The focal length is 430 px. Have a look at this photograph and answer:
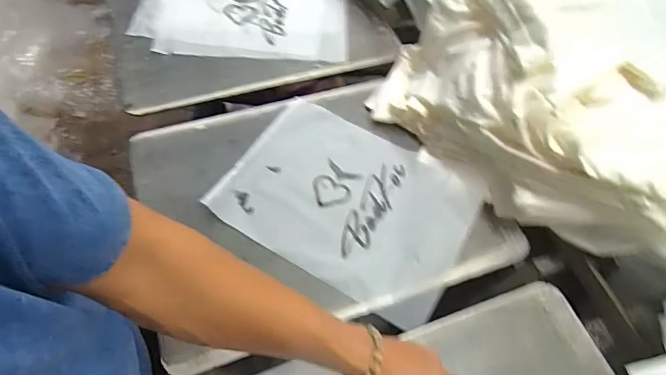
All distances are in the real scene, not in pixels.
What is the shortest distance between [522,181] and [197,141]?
516 millimetres

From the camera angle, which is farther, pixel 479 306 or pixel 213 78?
pixel 213 78

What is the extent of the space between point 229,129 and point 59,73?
153.9cm

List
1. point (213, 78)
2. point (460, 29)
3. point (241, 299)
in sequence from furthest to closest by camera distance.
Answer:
point (213, 78)
point (460, 29)
point (241, 299)

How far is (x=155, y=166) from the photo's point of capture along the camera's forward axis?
0.682 m

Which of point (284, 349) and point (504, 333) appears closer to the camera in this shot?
point (284, 349)

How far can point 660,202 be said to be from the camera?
1.718ft

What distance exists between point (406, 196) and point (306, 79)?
313 millimetres

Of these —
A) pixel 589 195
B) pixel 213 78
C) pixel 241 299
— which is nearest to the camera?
pixel 241 299

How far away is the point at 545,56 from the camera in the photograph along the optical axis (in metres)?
0.576

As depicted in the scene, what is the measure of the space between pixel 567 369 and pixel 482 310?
0.121 m

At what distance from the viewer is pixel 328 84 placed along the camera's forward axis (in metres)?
0.824

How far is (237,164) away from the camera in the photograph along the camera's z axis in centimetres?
70.5

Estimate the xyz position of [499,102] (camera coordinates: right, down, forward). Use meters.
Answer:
(0.244, -0.125, 0.630)

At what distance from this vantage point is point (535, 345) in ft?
1.869

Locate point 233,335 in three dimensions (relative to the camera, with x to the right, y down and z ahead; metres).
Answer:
(-0.089, 0.133, 0.387)

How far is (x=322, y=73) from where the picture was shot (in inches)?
33.19

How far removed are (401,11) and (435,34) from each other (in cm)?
23.6

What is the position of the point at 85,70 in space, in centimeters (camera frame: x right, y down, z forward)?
(-105.0, -49.5, 182.6)

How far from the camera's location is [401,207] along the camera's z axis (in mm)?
684

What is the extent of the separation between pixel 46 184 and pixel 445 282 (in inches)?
20.14

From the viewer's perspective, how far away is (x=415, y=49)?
76.4cm

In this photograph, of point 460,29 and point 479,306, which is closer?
point 479,306
